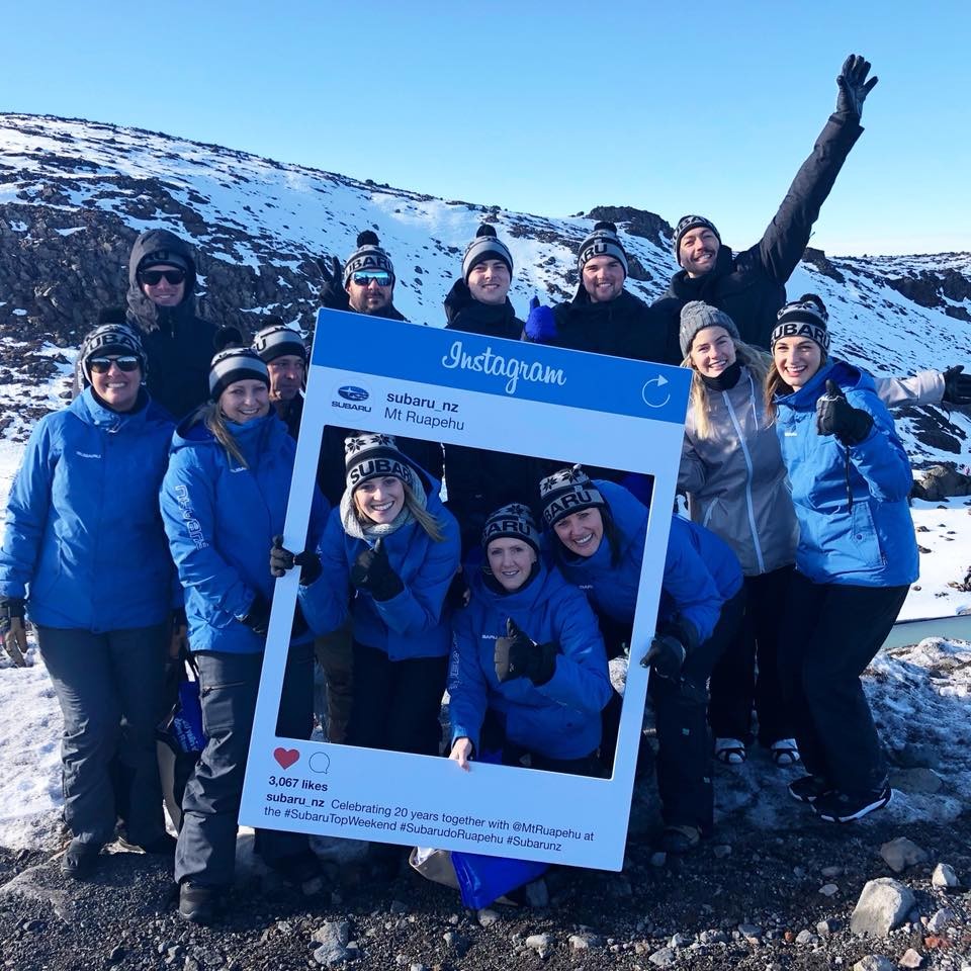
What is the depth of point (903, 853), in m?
4.15
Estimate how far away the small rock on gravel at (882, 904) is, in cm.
376.4
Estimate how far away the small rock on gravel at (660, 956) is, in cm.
365.9
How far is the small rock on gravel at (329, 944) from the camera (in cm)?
383.6
